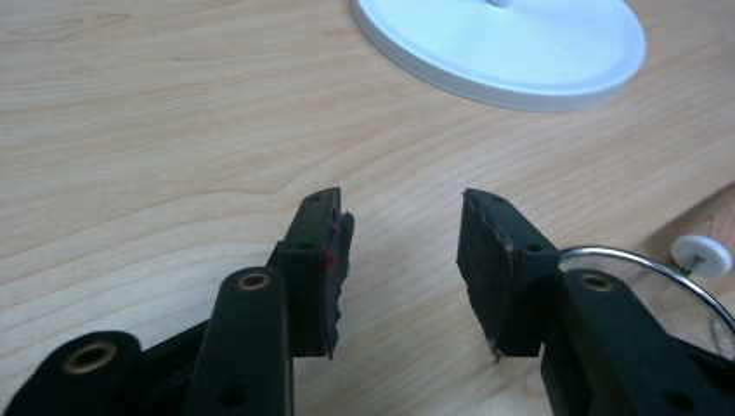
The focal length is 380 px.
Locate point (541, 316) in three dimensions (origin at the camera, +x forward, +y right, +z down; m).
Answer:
(0.078, 0.037, 0.023)

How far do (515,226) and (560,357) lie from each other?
0.092ft

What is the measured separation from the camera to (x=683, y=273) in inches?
6.26

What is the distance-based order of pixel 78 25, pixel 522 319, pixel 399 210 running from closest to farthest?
pixel 522 319
pixel 399 210
pixel 78 25

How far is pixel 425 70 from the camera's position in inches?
8.53

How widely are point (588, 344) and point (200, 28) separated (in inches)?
9.91

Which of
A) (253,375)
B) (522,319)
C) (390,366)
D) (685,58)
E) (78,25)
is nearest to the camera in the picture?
(253,375)

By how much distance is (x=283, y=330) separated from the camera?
0.061 m

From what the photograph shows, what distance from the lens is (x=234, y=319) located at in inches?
2.46

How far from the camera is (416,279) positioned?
0.499ft

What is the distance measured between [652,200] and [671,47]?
0.164 meters

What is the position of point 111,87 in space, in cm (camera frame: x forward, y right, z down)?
(19.1, -13.1, -6.2)

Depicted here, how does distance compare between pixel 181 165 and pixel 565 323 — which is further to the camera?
pixel 181 165

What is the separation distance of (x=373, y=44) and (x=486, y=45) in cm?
7.0

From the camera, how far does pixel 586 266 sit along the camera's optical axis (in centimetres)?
15.5

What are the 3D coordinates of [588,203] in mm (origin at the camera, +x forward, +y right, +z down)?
(183, 109, -2)

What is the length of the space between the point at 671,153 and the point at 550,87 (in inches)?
3.06

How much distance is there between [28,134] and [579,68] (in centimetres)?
29.6

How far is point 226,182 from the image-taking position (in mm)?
167

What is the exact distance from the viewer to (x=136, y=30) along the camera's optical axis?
0.717 ft

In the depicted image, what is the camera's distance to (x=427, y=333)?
0.141m

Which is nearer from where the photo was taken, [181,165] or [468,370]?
[468,370]

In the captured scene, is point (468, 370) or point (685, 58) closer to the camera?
point (468, 370)
